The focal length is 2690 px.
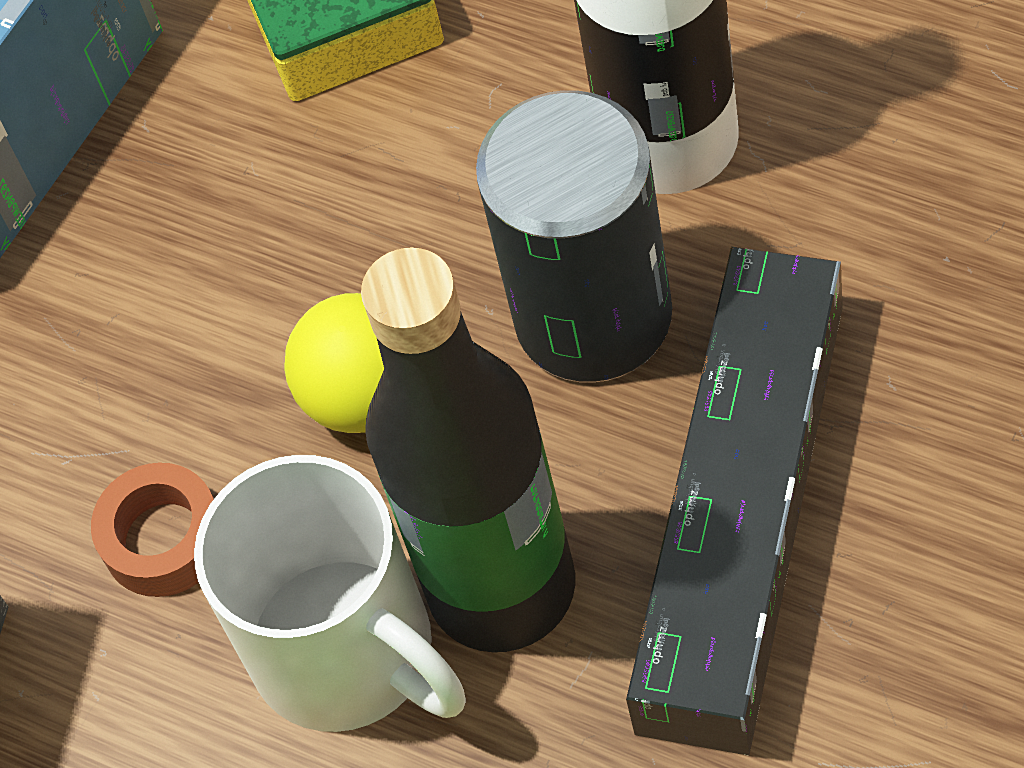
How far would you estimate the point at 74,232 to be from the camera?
117.4cm

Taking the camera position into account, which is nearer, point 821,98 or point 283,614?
point 283,614

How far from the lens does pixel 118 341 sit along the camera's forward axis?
45.05 inches

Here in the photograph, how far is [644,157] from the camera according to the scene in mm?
1012

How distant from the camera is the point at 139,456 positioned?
1116 millimetres

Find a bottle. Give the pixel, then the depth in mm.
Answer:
(462,464), 924 mm

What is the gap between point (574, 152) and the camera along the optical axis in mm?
1014

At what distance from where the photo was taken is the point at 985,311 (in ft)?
3.60

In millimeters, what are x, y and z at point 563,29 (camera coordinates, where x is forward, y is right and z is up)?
(1193, 23, 157)

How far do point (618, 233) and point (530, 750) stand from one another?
0.659ft

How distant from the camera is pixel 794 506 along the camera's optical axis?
41.07 inches

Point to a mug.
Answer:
(306, 574)

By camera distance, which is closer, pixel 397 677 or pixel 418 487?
pixel 418 487

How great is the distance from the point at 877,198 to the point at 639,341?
12.7cm

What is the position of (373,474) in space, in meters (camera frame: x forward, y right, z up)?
(1.098, -0.056, -0.037)

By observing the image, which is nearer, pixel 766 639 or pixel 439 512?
pixel 439 512

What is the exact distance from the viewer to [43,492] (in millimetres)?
1114

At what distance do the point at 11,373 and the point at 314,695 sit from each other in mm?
225

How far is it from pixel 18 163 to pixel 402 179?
165 millimetres
